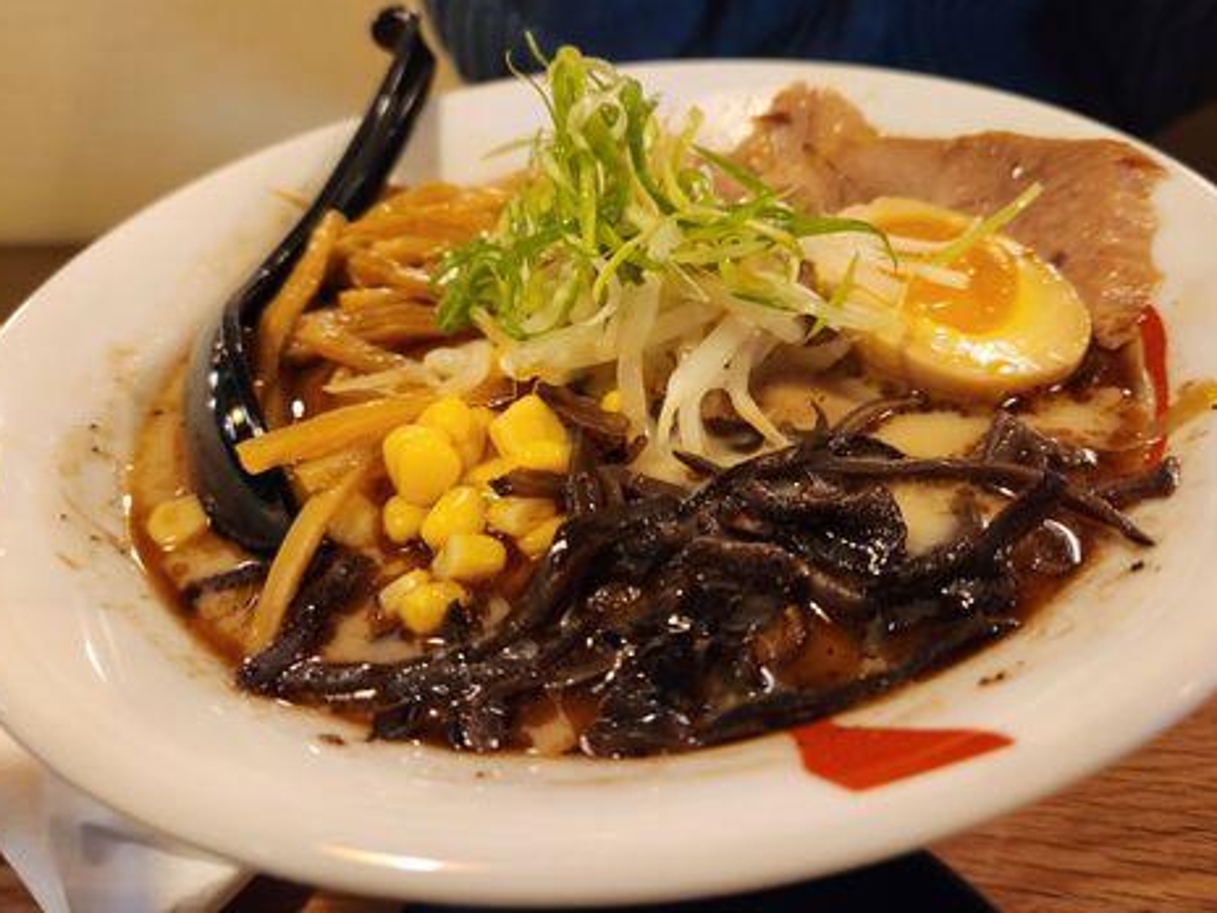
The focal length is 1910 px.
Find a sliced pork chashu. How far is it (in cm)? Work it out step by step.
Position in the image: (979, 184)
Edges: (759, 121), (1147, 242)
Size in the image = √((1147 − 759)² + (242 − 121)²) = 406 px
True size ≈ 9.0 cm
Distance = focal length × true size / size in the image = 1910 × 9.0 / 406 = 42.3 cm
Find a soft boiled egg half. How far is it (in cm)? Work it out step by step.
Position in the image: (953, 303)
Edges: (809, 240), (1081, 360)
Size in the image = √((1081 − 809)² + (360 − 240)²) = 297 px
True size ≈ 6.0 cm
Distance = focal length × true size / size in the image = 1910 × 6.0 / 297 = 38.6 cm
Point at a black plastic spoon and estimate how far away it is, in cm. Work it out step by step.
Position in the image: (237, 321)
Edges: (205, 510), (410, 11)
Size in the image = √((410 − 205)² + (510 − 11)²) = 539 px
True size ≈ 10.8 cm
Distance = focal length × true size / size in the image = 1910 × 10.8 / 539 = 38.3 cm
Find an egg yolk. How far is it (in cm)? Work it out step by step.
Position in the image: (974, 266)
Edges: (885, 219), (1005, 318)
Size in the image = √((1005 − 885)² + (318 − 219)²) = 156 px
True size ≈ 3.2 cm
Distance = focal length × true size / size in the image = 1910 × 3.2 / 156 = 39.2 cm
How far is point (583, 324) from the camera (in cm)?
37.5
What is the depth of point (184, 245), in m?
0.433
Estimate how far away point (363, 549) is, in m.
0.363
